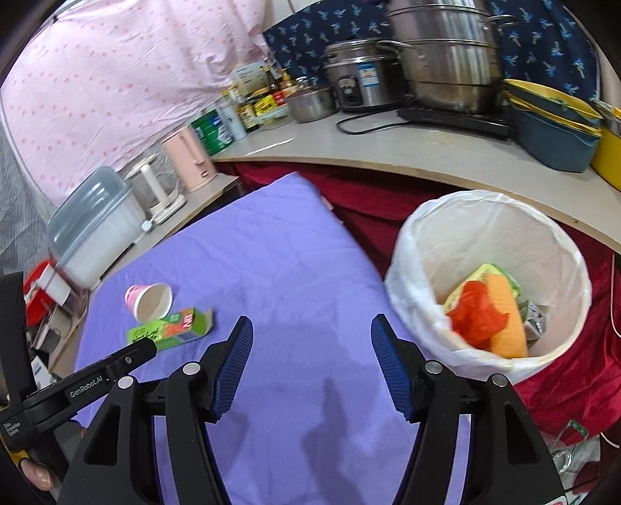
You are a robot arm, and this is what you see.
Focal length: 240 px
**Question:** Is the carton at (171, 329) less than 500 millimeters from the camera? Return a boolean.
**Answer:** true

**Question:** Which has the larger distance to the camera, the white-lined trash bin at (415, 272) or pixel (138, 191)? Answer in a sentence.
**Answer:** Comparing the white-lined trash bin at (415, 272) with pixel (138, 191), the object at greater depth is pixel (138, 191).

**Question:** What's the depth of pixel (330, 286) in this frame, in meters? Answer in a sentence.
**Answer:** The camera sees pixel (330, 286) at a depth of 0.287 meters.

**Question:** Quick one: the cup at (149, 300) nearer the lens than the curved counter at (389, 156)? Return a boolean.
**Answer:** true

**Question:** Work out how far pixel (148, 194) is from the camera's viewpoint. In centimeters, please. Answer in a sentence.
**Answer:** In camera coordinates, pixel (148, 194) has a depth of 67.5 centimeters.

